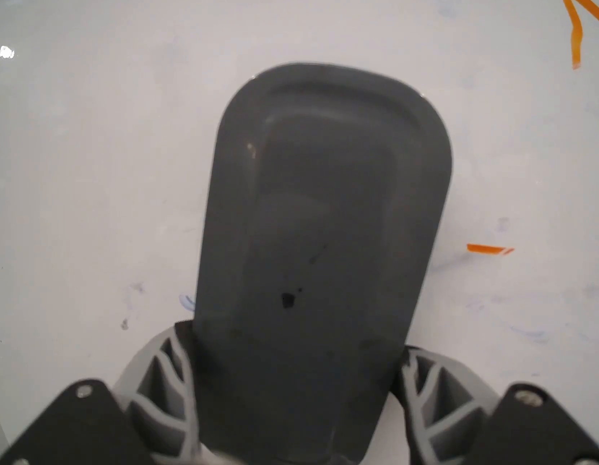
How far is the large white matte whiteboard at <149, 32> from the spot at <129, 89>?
~1.9 cm.
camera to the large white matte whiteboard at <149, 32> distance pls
~10.6 cm.
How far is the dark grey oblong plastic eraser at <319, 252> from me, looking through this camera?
~9.5 cm.
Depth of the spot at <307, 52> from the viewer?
~9.8 cm.
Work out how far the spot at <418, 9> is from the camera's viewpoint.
~9.0 cm.
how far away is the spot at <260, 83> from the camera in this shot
~9.0 cm.
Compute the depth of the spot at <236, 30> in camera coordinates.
~10.1 cm.
